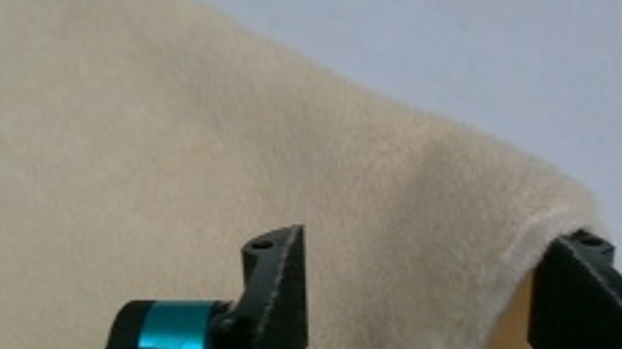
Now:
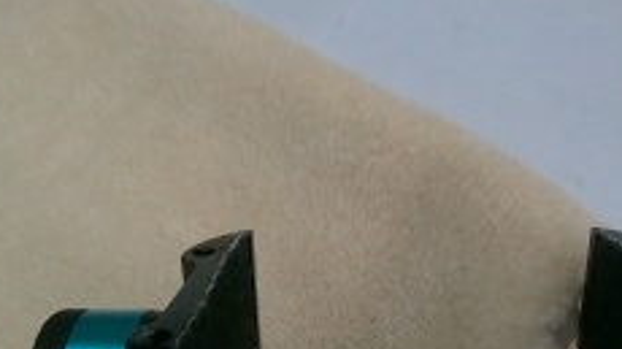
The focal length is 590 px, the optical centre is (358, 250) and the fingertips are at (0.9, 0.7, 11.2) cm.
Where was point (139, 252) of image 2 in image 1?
[179, 253]
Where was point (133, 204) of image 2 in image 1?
[175, 210]
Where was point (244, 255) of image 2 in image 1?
[298, 249]
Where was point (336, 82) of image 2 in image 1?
[351, 95]
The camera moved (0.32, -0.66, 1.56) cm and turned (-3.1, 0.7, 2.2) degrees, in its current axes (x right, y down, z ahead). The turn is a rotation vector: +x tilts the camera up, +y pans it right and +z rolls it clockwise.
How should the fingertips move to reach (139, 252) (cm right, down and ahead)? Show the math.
Same point in image 1: (179, 253)
Lens distortion: small
Corrected for the turn = (179, 253) rotated by (3.1, -0.7, -2.2) degrees = (171, 228)
Disparity in x = 171 − 139 = 32 px
Pixels from centre = 171 − 358 = -187 px
Depth = (focal length × move right − pixels from centre × move ahead) / disparity = (590 × 0.32 − (-187) × 1.56) / 32 = (188.8 − (-291.72)) / 32 = 480.52 / 32 = 15.0 cm
Right of the camera = (x − centre x) × depth / focal length = (139 − 358) × 15.0 / 590 = -5.6 cm
Down from the camera = (y − centre y) × depth / focal length = (252 − 250) × 15.0 / 590 = 0.1 cm
From the fingertips = (right, down, depth) − fingertips = (-5.6, 0.1, 15.0) − (0.9, 0.7, 11.2) = (-6.5, -0.6, 3.8) cm
Between the fingers? no
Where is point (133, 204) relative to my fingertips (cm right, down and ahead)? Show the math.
Same point in image 1: (175, 210)
Lens distortion: small
Corrected for the turn = (175, 210) rotated by (3.1, -0.7, -2.2) degrees = (164, 185)
Disparity in x = 164 − 133 = 31 px
Pixels from centre = 164 − 358 = -194 px
Depth = (focal length × move right − pixels from centre × move ahead) / disparity = (590 × 0.32 − (-194) × 1.56) / 31 = (188.8 − (-302.64)) / 31 = 491.44 / 31 = 15.9 cm
Right of the camera = (x − centre x) × depth / focal length = (133 − 358) × 15.9 / 590 = -6.1 cm
Down from the camera = (y − centre y) × depth / focal length = (204 − 250) × 15.9 / 590 = -1.2 cm
From the fingertips = (right, down, depth) − fingertips = (-6.1, -1.2, 15.9) − (0.9, 0.7, 11.2) = (-7.0, -1.9, 4.7) cm
Between the fingers? no
